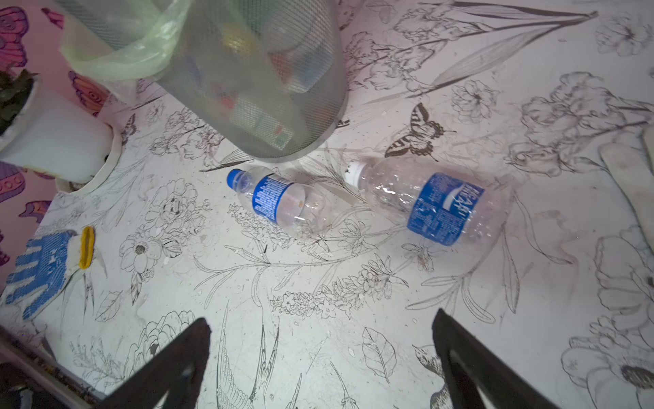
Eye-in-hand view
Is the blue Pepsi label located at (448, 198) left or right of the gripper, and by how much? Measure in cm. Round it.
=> 12 centimeters to the right to line up with the blue Pepsi label located at (448, 198).
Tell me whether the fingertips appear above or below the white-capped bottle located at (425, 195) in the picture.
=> In the picture, the fingertips are below the white-capped bottle located at (425, 195).
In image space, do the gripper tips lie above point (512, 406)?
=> Yes.
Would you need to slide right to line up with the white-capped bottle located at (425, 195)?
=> yes
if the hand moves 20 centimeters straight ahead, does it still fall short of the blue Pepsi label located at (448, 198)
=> no
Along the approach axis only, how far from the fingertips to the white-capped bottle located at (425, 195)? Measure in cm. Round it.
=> Roughly 14 centimeters ahead of the tips.
